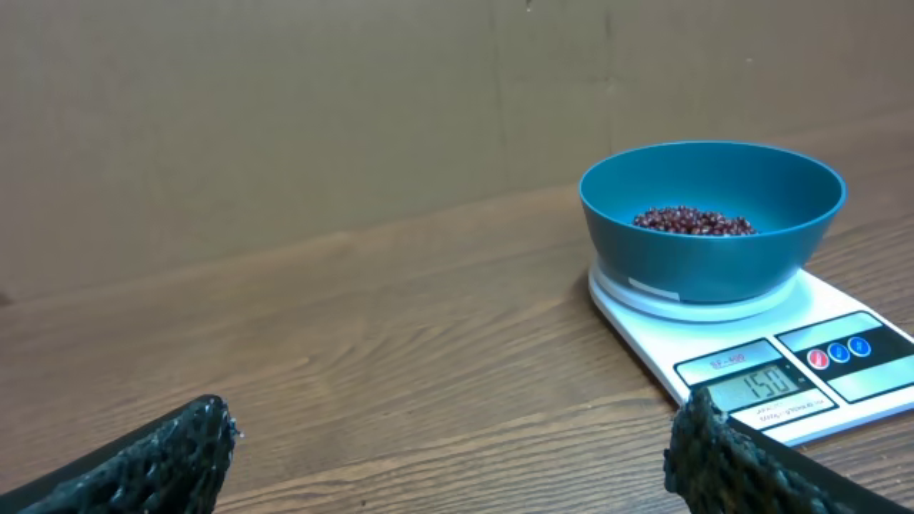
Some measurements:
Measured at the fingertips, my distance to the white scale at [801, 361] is 11.1 in.
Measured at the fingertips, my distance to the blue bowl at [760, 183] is 14.7 in.
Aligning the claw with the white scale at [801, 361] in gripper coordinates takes 8.3 in to the right and 4.2 in down.
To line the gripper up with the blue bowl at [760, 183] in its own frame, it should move 9.4 in to the right and 1.4 in down.
